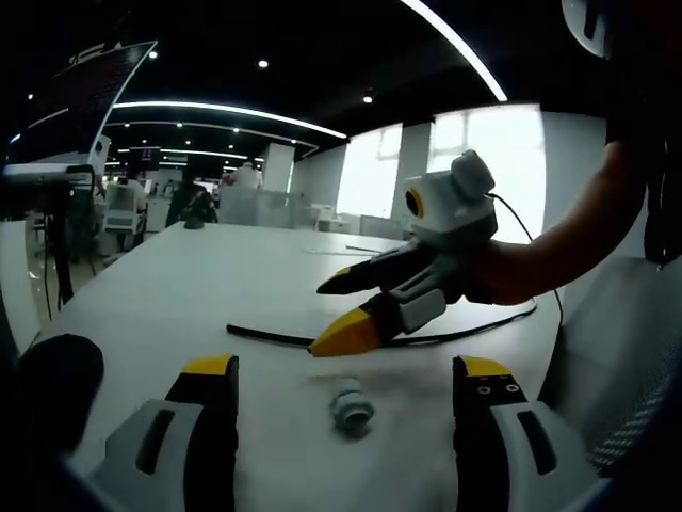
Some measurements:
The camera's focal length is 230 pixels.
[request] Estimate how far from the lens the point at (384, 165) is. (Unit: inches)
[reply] 150.4 inches.
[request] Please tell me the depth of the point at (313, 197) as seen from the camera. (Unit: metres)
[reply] 5.964 metres.
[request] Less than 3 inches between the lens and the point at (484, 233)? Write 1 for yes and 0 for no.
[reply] 0
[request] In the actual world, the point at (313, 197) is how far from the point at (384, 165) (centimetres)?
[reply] 264.9 centimetres.
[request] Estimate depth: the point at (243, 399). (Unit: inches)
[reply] 4.3 inches.
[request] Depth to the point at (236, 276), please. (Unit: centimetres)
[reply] 33.1 centimetres.
